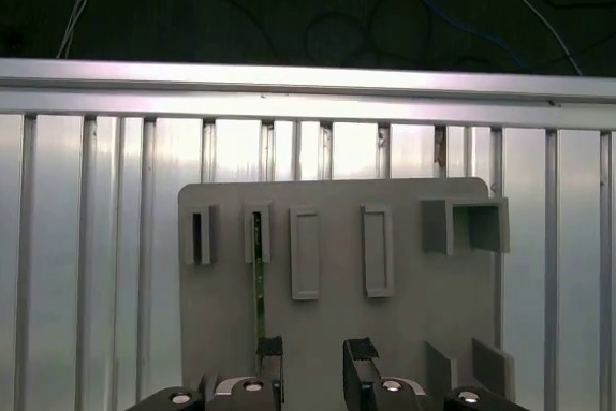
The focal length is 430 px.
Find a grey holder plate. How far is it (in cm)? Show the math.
Position in the image: (364, 278)
Endpoints: (182, 316), (495, 308)
Apparent span = √((495 - 182)² + (316 - 308)²) = 313 px
Actual span ≈ 20.9 cm
Distance from the camera = focal length × actual span / apparent span = 430 × 20.9 / 313 = 28.7 cm
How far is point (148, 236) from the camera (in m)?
0.285
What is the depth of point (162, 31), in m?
1.125
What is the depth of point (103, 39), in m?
1.120
